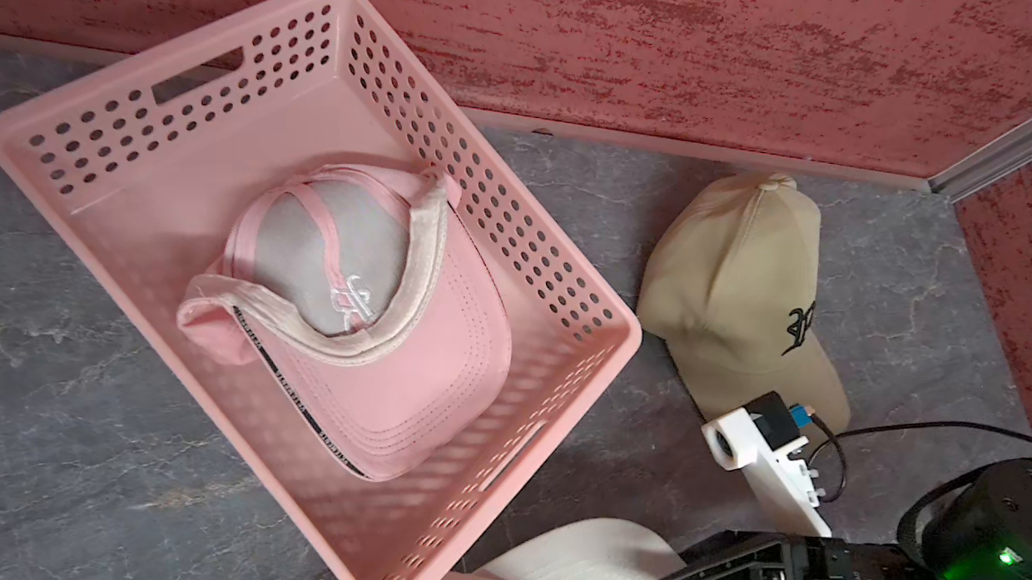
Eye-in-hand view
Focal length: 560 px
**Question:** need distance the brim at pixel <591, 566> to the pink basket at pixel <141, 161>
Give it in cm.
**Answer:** Approximately 39.7 cm.

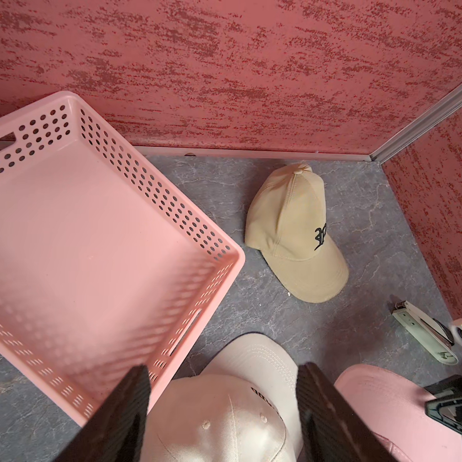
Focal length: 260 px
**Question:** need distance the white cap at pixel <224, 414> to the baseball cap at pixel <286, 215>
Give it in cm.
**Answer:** Approximately 28.1 cm.

